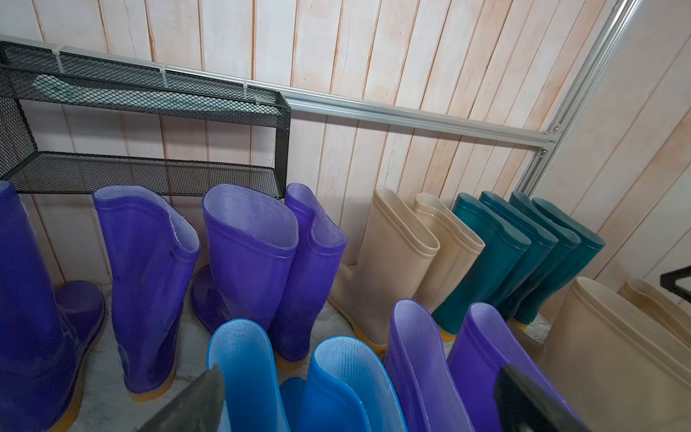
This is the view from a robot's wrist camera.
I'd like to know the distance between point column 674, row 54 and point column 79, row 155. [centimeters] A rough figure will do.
~108 centimeters

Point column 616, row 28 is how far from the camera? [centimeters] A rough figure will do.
~60 centimeters

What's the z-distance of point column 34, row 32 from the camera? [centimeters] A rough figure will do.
~38 centimeters

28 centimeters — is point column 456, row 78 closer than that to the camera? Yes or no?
no

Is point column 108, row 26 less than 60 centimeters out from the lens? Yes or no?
yes

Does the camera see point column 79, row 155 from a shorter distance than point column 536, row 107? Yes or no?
yes

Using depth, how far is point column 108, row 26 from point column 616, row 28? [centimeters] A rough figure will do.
~96 centimeters

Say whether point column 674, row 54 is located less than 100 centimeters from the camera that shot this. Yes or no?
yes

